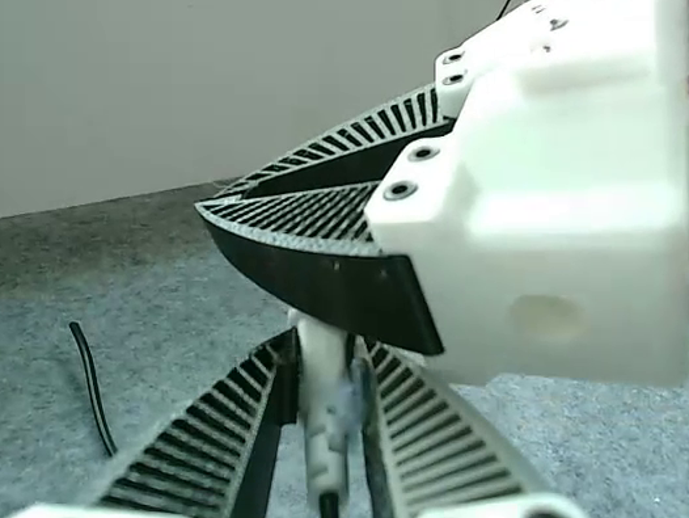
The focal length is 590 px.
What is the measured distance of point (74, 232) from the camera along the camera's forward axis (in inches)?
17.78

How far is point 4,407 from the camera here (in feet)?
0.928

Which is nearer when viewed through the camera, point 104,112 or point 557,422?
point 557,422

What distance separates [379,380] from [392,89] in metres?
0.558

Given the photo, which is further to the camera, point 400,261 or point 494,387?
point 494,387

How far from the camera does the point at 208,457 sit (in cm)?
9.0

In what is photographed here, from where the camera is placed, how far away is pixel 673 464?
30.9 cm

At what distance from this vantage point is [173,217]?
0.502 m

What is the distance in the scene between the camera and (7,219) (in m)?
0.452

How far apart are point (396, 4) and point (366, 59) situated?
0.059 meters

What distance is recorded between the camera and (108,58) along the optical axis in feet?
1.431

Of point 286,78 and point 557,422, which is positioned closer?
point 557,422

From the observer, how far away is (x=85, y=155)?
45.8 centimetres

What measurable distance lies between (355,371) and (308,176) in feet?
0.196

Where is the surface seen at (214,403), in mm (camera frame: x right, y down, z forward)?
(-22, 24, 101)

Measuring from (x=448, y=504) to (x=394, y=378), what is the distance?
0.094ft

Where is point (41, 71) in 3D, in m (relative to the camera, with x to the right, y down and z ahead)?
(-0.212, -0.131, 0.413)
